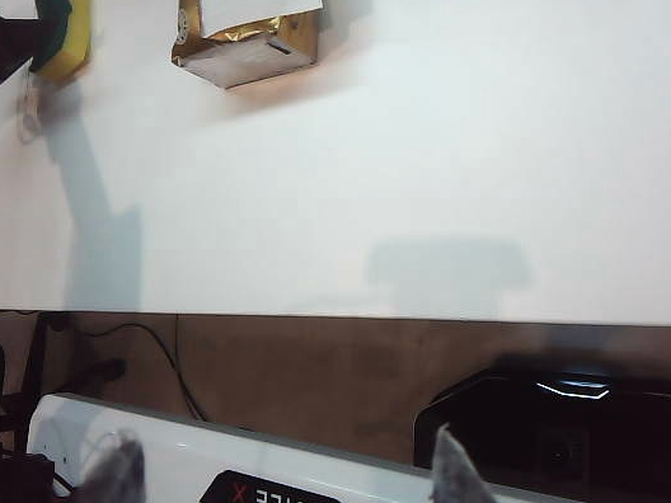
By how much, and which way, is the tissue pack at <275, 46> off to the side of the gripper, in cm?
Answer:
4.5 cm to the left, roughly.
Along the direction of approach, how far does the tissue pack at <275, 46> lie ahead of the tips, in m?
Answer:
The tissue pack at <275, 46>: 0.326 m.
